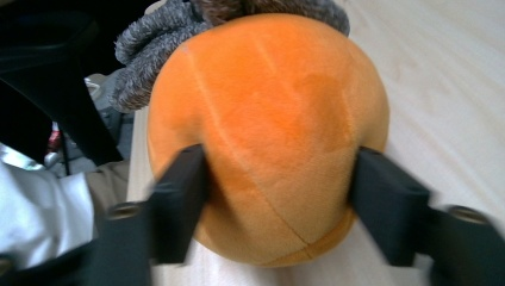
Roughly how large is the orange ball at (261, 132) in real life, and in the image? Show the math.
Physical size ≈ 9.5 cm
Edge pixels: (212, 250), (310, 19)
Apparent size = √((310 − 212)² + (250 − 19)²) = 251 px
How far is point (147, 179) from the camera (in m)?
0.210
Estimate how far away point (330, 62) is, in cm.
8.9
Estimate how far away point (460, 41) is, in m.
0.223
